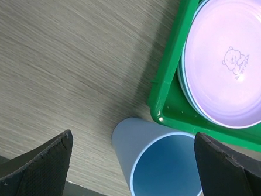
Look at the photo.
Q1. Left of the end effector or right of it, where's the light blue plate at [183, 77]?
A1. From what I can see, right.

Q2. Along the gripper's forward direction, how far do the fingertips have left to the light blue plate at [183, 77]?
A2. About 14.2 cm along the axis.

